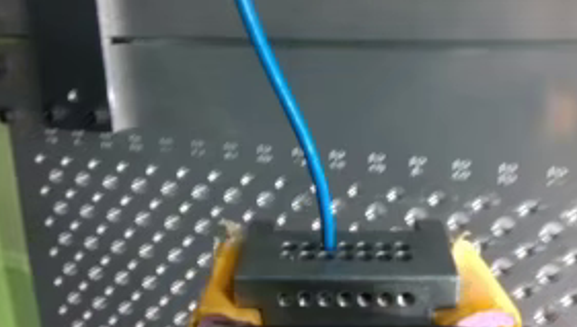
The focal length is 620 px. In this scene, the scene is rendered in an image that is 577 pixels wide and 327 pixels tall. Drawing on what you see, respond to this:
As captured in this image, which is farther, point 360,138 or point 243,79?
point 243,79

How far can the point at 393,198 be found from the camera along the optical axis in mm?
290

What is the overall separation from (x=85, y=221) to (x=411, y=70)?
220mm

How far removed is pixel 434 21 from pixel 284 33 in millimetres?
72

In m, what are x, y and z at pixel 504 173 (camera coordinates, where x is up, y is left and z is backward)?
(-0.004, -0.094, -0.264)

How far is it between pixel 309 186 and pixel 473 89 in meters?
0.094

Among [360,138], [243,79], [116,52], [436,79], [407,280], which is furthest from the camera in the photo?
[116,52]

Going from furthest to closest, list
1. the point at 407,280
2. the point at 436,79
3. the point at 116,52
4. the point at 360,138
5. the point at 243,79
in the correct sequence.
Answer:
the point at 116,52 > the point at 243,79 > the point at 360,138 > the point at 436,79 > the point at 407,280

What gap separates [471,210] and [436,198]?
0.056ft

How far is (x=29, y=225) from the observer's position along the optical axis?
1.320 ft

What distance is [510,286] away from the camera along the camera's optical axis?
0.274 m

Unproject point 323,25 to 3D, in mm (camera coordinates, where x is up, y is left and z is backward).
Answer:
(63, -16, -284)

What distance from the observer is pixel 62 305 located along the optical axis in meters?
0.408

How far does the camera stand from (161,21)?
322 mm

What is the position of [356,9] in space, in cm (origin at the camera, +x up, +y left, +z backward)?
(6.8, -3.0, -27.5)

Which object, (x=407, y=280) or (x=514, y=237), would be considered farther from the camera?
(x=514, y=237)

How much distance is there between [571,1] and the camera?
236 mm

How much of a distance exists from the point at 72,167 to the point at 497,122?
9.63 inches

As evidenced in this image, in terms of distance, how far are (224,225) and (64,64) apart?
0.125 meters

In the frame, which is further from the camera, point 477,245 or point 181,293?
point 181,293

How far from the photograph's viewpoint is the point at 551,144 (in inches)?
9.92

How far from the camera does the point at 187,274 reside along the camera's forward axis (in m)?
0.357

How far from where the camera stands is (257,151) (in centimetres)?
31.6
